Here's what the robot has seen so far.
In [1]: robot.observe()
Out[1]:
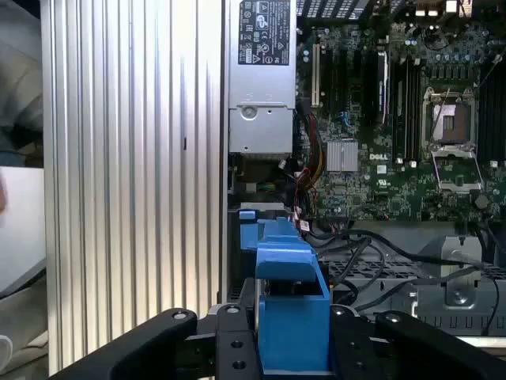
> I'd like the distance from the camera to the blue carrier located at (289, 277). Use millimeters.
About 104 millimeters
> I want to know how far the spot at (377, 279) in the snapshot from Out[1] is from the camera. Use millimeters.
About 381 millimeters
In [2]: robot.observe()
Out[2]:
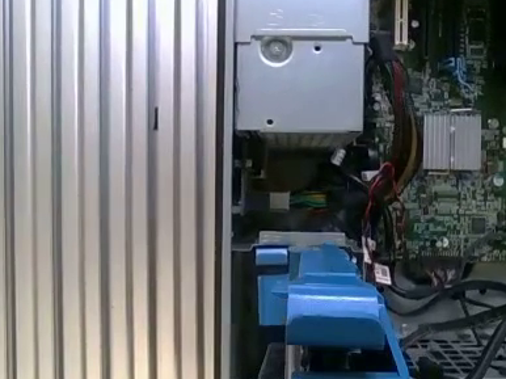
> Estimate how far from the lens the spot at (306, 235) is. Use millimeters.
About 267 millimeters
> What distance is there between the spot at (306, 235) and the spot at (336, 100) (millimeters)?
About 70 millimeters
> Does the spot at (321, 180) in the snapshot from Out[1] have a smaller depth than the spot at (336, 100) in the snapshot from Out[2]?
No
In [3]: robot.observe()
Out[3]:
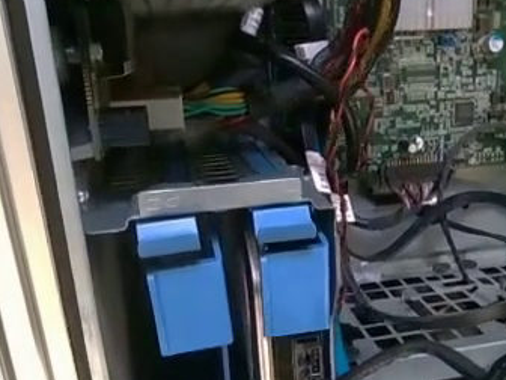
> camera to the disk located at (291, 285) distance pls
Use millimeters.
About 170 millimeters
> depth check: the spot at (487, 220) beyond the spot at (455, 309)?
Yes
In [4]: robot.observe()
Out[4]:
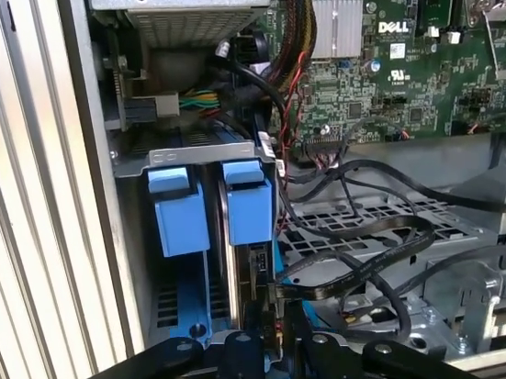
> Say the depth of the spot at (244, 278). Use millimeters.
About 179 millimeters
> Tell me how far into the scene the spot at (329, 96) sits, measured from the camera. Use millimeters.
About 301 millimeters
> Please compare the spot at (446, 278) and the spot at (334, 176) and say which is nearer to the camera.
The spot at (446, 278)
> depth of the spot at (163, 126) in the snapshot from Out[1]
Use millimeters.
About 466 millimeters
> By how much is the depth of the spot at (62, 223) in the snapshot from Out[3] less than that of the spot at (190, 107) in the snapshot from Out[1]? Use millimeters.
321 millimeters
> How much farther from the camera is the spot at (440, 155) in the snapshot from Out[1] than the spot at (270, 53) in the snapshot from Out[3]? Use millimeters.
222 millimeters
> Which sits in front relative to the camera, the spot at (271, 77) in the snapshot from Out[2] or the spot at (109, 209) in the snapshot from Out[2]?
The spot at (271, 77) in the snapshot from Out[2]
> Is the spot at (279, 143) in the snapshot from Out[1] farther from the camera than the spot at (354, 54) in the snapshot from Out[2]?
Yes
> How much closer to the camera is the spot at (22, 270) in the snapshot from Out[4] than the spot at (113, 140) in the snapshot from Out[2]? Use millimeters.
128 millimeters
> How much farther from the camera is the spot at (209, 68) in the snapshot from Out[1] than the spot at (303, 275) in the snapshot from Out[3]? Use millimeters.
293 millimeters
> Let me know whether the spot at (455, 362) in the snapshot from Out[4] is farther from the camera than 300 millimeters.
No
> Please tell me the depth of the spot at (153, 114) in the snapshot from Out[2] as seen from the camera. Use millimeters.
About 422 millimeters
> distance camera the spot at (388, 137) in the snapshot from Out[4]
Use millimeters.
About 321 millimeters
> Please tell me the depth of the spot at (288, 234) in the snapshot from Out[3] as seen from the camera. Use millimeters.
About 163 millimeters
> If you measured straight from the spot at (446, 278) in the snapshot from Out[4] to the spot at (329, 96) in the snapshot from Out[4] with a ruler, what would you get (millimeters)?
About 162 millimeters
